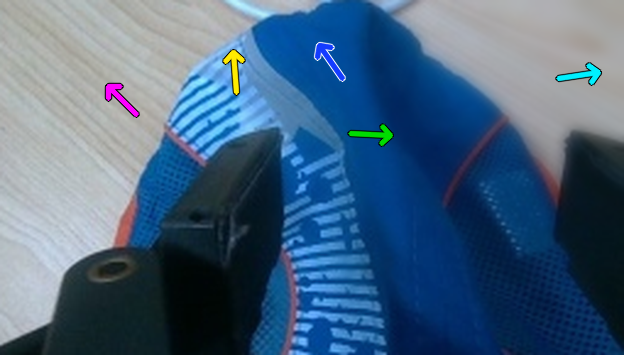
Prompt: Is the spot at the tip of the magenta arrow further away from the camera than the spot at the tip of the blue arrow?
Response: yep

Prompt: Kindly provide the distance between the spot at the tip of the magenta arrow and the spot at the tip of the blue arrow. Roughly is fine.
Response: about 6 in

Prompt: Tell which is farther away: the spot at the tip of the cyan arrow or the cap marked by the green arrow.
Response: the spot at the tip of the cyan arrow

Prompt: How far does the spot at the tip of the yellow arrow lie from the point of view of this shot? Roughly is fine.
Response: about 6 in

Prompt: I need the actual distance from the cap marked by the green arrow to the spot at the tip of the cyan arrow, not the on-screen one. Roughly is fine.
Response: about 5 in

